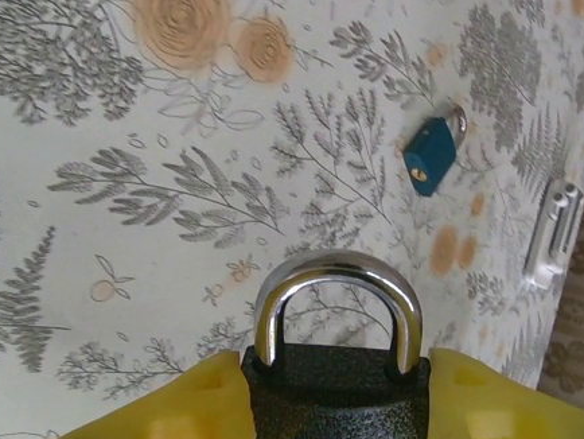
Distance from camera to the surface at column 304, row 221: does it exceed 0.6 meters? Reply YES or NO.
NO

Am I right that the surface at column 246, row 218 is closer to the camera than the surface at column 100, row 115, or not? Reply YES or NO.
NO

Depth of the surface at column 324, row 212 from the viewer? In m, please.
approx. 0.274 meters

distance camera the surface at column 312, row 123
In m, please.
approx. 0.253 meters

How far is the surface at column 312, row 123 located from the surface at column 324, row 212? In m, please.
approx. 0.048 meters

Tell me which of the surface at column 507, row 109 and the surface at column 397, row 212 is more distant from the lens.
the surface at column 507, row 109

